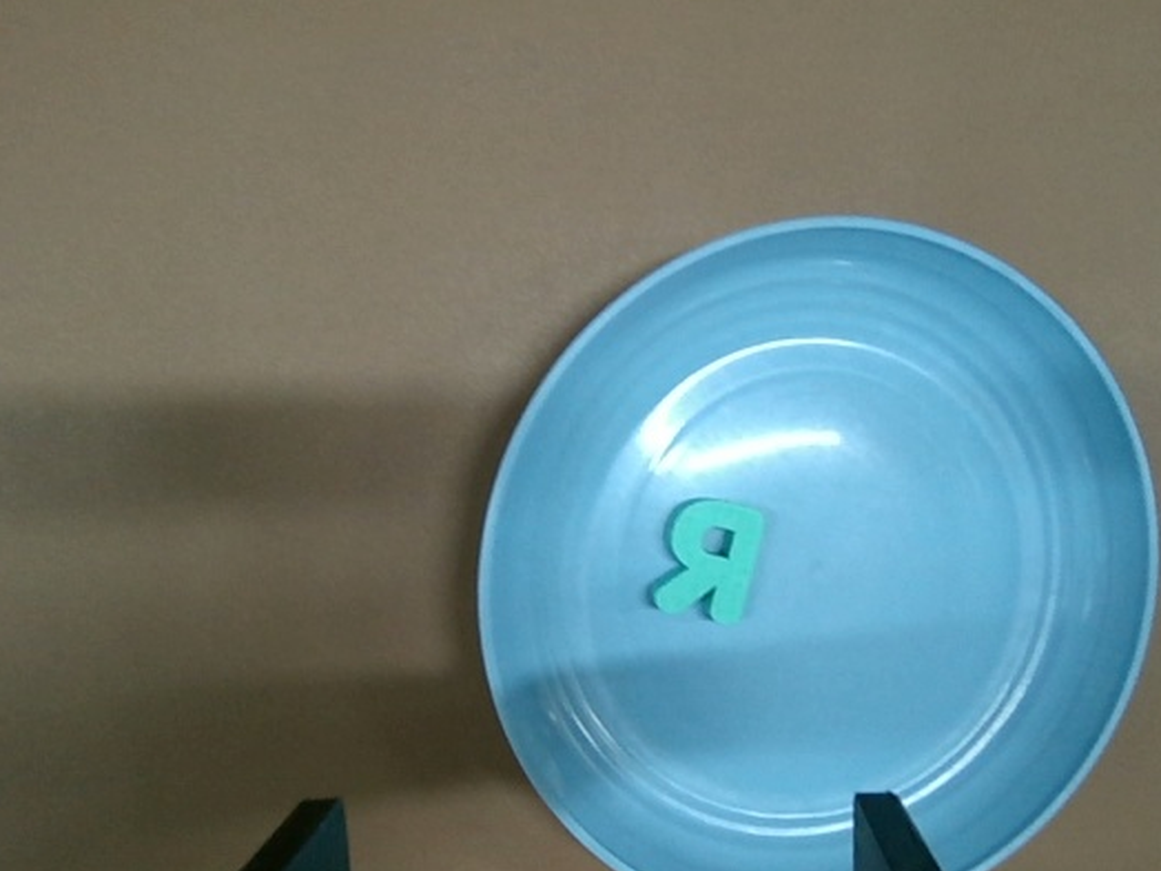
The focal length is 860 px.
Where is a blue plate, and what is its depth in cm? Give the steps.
Position in the image: (818, 546)
Edge pixels: (492, 687), (1142, 452)
Apparent size = sqrt((1142 - 492)**2 + (687 - 452)**2) = 691 px
Actual size ~ 19.3 cm
Depth = focal length * actual size / apparent size = 860 * 19.3 / 691 = 24.0 cm
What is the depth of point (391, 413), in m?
0.230
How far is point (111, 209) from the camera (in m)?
0.213
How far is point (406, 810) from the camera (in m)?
0.241
